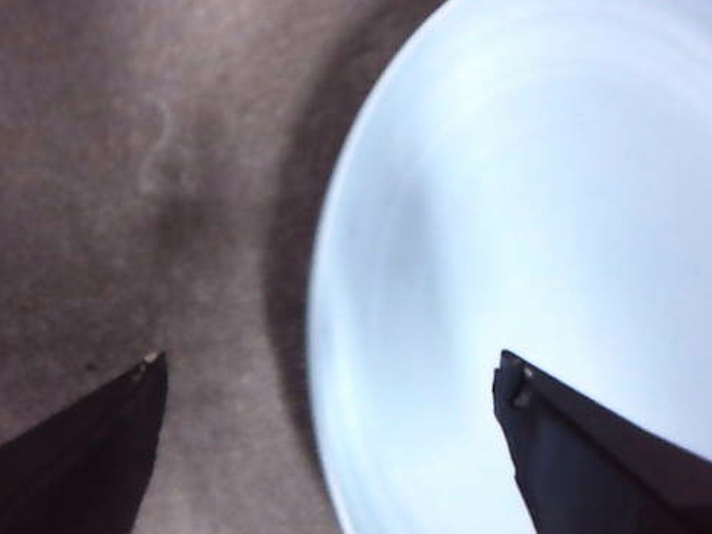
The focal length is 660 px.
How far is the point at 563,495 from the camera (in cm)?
10.6

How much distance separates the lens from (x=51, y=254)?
0.138 m

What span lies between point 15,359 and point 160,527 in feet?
0.156

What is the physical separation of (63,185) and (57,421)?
0.195 ft

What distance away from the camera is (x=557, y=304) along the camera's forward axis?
18.7 cm

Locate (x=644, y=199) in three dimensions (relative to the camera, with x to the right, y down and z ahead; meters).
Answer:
(0.086, -0.020, 0.201)

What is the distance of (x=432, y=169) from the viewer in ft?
0.561

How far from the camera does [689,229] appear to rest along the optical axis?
0.207m

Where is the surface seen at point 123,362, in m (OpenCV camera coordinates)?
(-0.051, 0.021, 0.143)

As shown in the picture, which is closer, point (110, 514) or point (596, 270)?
point (110, 514)

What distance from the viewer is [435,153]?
17.1 centimetres

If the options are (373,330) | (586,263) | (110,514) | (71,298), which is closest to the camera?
(110,514)

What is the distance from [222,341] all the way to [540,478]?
74 mm

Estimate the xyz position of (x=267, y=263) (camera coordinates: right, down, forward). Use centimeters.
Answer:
(-2.1, -0.1, 15.6)

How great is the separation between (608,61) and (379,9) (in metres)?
0.073

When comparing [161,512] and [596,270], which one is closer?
[161,512]

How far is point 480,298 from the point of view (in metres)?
0.176

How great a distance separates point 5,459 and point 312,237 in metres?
0.088

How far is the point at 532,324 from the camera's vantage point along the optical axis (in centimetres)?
18.3

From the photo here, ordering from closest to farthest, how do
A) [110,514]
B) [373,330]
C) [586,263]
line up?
[110,514], [373,330], [586,263]

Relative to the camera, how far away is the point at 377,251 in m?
0.164

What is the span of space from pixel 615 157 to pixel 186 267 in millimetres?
129
